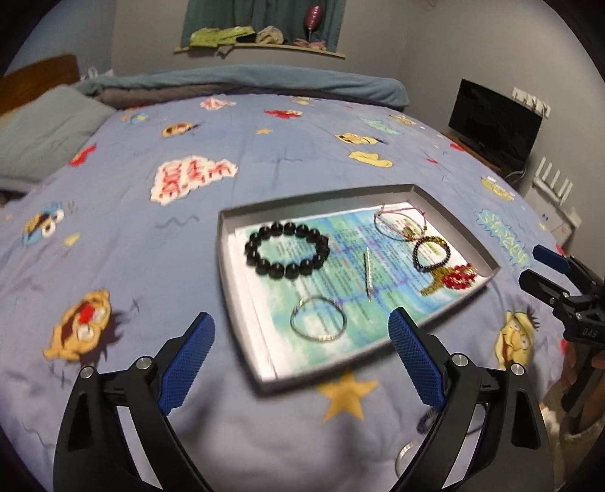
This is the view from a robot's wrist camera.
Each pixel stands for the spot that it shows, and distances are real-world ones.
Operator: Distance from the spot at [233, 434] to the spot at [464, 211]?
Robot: roughly 482 mm
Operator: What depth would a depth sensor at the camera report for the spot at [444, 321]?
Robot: About 198 mm from the camera.
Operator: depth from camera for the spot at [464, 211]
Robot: Estimated at 367 mm.
